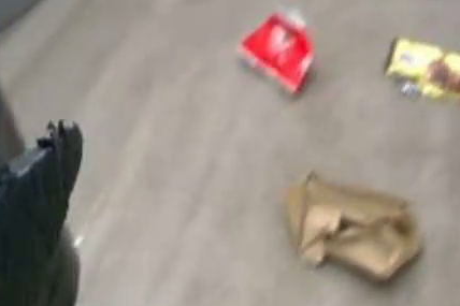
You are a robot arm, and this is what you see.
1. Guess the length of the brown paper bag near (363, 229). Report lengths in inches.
That's around 6.8 in.
